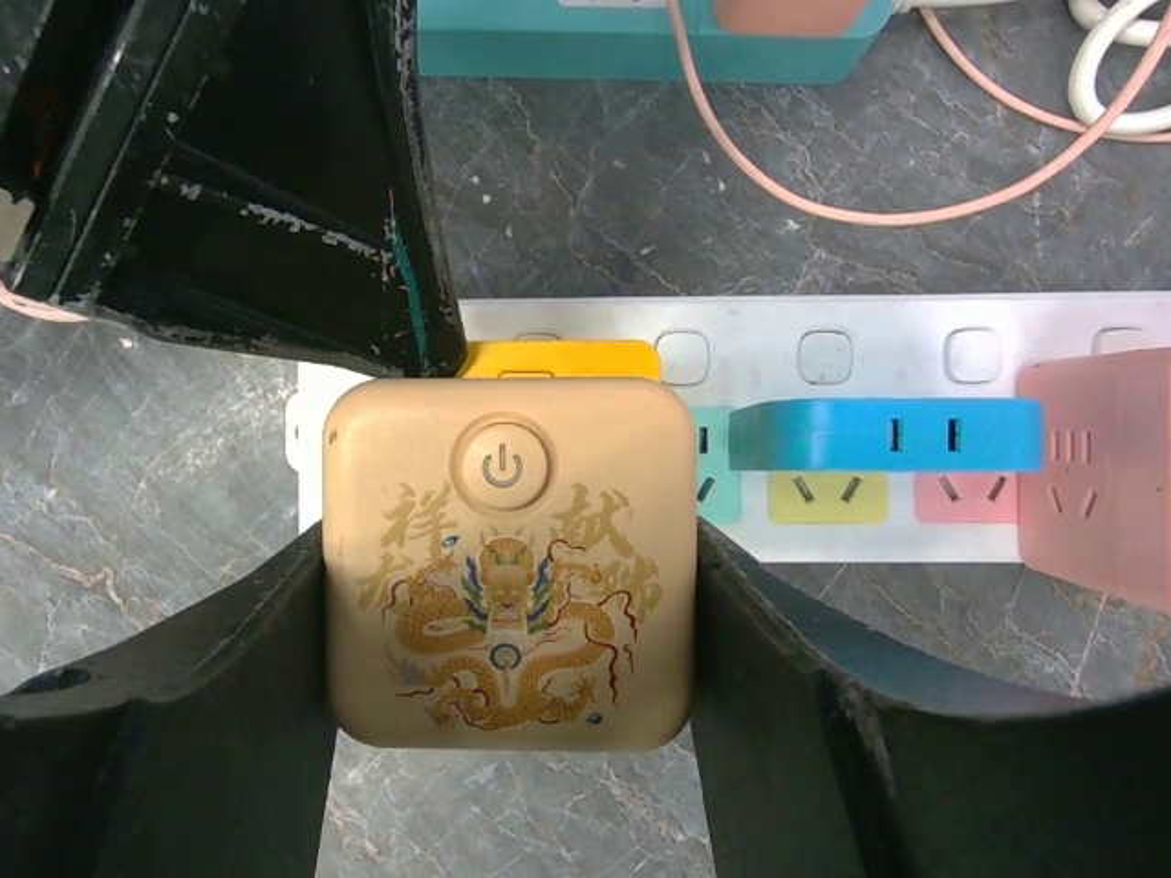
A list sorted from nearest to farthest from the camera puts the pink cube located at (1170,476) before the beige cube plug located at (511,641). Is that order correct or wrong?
wrong
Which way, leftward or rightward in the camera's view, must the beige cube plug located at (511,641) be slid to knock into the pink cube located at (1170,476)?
rightward
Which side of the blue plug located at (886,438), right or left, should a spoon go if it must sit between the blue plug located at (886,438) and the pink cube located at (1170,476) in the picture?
right
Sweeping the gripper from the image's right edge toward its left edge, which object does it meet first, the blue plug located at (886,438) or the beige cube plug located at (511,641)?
the blue plug
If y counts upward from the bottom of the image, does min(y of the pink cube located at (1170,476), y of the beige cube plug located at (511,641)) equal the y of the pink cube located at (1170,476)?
no
